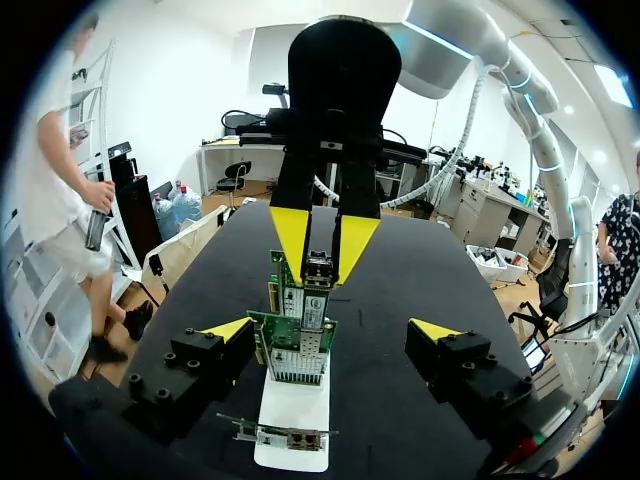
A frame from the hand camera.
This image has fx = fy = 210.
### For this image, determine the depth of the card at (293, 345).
15.7cm.

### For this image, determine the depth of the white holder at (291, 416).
17.8cm.

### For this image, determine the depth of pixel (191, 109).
169.5cm.

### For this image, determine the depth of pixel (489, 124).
203.0cm.

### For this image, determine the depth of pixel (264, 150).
271.0cm.

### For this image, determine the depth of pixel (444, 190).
216.9cm.

